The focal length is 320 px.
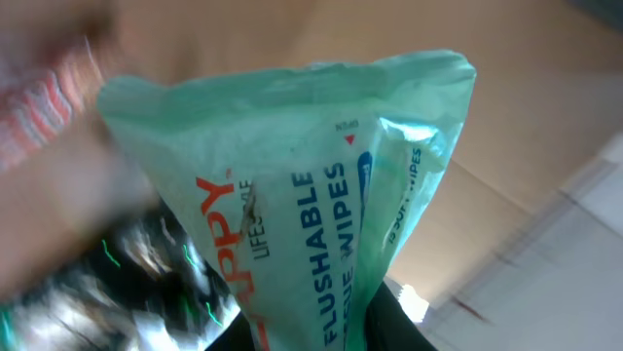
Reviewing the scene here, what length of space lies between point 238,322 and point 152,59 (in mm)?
401

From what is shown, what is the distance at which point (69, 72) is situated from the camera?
0.929 ft

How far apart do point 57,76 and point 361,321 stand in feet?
1.093

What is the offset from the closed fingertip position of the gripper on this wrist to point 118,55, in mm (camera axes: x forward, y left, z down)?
(229, 201, -159)

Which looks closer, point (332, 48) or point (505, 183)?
point (332, 48)

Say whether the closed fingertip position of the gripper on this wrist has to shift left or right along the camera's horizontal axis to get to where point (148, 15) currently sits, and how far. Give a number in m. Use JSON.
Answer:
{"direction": "left", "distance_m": 0.172}

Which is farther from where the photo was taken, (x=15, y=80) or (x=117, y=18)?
(x=117, y=18)

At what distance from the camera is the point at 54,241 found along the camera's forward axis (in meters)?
0.428

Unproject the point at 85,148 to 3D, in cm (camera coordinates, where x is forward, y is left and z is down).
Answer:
(37.0, 27.0, -3.2)

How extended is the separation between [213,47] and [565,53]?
2.266 ft

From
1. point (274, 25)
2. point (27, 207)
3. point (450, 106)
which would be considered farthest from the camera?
point (274, 25)

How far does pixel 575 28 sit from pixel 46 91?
0.853 m

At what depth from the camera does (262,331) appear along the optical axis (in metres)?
0.069

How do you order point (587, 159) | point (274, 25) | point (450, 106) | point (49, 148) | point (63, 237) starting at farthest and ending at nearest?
point (587, 159) > point (274, 25) > point (63, 237) > point (49, 148) > point (450, 106)

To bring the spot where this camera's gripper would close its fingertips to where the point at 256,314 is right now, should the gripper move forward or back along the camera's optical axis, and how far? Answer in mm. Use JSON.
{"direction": "back", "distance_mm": 30}

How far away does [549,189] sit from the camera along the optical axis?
0.787m

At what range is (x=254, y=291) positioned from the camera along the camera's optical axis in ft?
0.219

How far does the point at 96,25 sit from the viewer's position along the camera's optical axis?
27.7 centimetres

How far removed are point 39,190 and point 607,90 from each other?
0.984 metres

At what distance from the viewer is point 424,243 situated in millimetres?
963

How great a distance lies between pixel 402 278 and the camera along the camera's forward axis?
1.043m

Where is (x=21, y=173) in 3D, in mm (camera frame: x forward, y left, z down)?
(306, 286, -3)

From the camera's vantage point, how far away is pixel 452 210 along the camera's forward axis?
0.888 meters

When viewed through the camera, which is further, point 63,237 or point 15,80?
point 63,237

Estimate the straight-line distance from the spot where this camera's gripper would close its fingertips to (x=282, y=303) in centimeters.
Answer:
3.0

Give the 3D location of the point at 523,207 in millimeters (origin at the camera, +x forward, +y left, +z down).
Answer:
(826, -553, 82)

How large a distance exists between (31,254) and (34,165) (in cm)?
16.6
